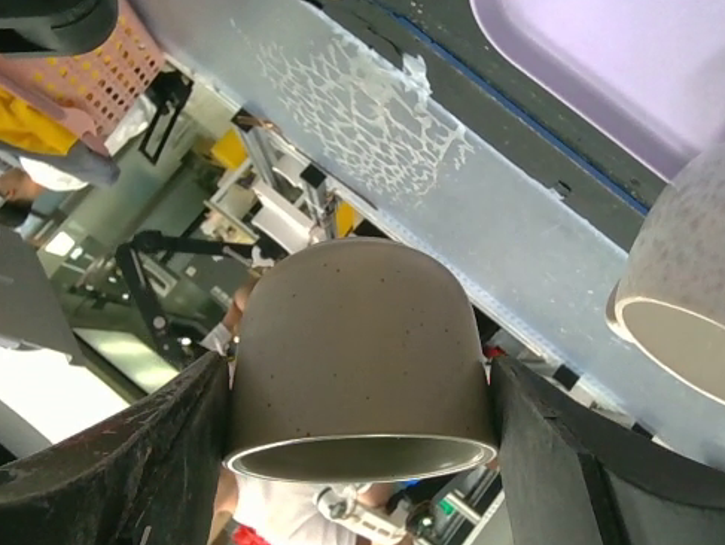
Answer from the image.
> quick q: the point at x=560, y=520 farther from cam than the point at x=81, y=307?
No.
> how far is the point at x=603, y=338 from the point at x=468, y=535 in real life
138.2 in.
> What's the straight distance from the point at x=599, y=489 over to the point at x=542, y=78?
9.1 in.
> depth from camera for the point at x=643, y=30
8.5 in.
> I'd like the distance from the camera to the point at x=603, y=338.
21.7 in.
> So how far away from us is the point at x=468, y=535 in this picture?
143.6 in.
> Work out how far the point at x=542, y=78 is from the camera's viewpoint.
10.5 in.
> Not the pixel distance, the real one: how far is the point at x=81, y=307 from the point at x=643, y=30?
205.6 in.
